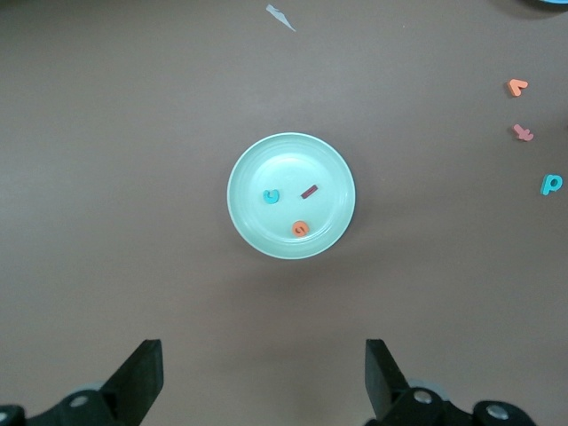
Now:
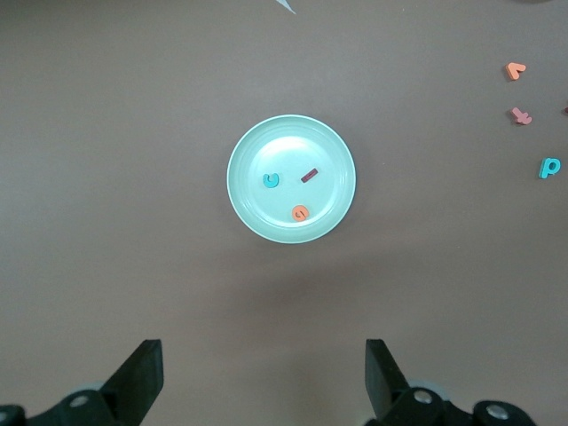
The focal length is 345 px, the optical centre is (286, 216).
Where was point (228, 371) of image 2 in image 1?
[230, 381]
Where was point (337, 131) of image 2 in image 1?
[337, 148]
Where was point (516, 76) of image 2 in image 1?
[518, 93]
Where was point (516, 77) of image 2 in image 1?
[517, 94]
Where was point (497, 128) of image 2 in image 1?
[498, 144]
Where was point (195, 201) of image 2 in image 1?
[197, 217]
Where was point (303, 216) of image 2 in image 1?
[304, 232]
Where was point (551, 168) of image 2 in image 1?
[553, 184]
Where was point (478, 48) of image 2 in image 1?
[480, 64]
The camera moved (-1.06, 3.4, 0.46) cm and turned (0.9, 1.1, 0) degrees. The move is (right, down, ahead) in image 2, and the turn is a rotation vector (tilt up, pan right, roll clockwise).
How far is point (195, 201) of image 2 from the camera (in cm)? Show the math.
Match in image 1: (197, 217)
Lens distortion: small
Without the rotation = (197, 217) rotated by (-0.9, -1.1, 0) degrees = (190, 222)
Parallax in y = 222 − 201 = 21 px
Pixels from centre = 222 − 216 = 6 px
Depth = (focal length × move down − pixels from centre × move ahead) ÷ parallax = (345 × 3.4 − 6 × 0.46) ÷ 21 = (1173 − 2.76) ÷ 21 = 1170.24 ÷ 21 = 55.7 cm
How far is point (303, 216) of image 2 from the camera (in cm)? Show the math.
Match in image 1: (304, 232)
Lens distortion: small
Without the rotation = (304, 232) rotated by (-0.9, -1.1, 0) degrees = (297, 237)
Parallax in y = 237 − 216 = 21 px
Pixels from centre = 237 − 216 = 21 px
Depth = (focal length × move down − pixels from centre × move ahead) ÷ parallax = (345 × 3.4 − 21 × 0.46) ÷ 21 = (1173 − 9.66) ÷ 21 = 1163.34 ÷ 21 = 55.4 cm
